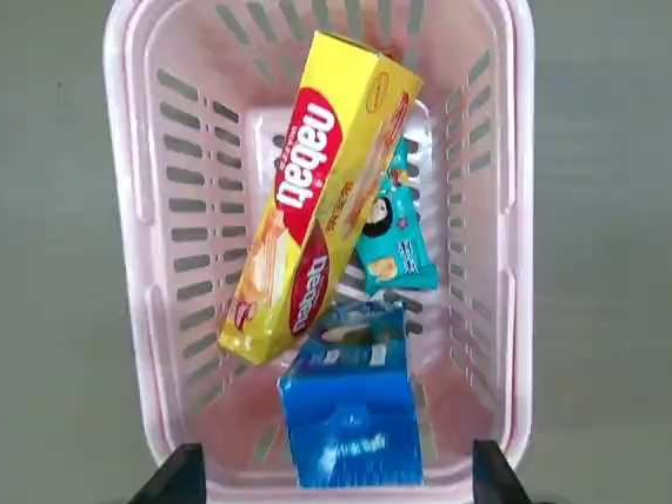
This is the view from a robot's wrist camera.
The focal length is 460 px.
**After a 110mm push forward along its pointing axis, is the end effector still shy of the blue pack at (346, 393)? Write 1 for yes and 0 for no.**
0

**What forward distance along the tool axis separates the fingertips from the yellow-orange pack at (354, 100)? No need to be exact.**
roughly 93mm

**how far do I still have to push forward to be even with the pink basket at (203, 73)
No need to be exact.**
roughly 141mm

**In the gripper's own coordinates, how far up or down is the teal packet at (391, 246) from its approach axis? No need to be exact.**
61mm up

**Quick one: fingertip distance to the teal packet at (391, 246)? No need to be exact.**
roughly 196mm

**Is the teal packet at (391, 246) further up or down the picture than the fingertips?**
up

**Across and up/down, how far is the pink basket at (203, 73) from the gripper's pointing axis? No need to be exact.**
92mm to the left, then 168mm up

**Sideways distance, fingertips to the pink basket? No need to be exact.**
92mm to the left

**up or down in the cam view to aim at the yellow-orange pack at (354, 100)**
up

